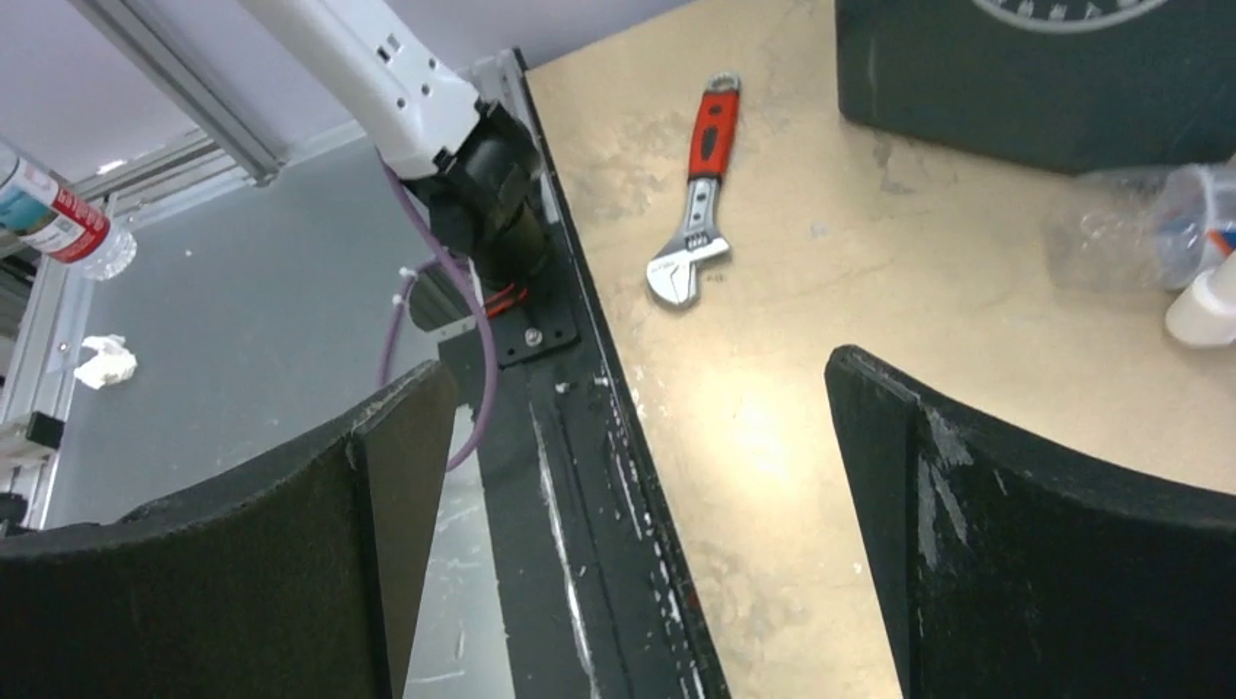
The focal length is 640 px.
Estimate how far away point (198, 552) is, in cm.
6.7
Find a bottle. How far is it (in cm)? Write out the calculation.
Location: (51, 211)
Endpoints: (36, 250), (74, 194)
Size in pixels = √((74 − 36)² + (250 − 194)²) = 68 px
Real size ≈ 7.0 cm
Depth = focal length × real size ÷ size in pixels = 640 × 7.0 ÷ 68 = 65.9 cm
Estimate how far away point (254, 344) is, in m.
0.613
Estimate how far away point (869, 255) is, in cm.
49.9
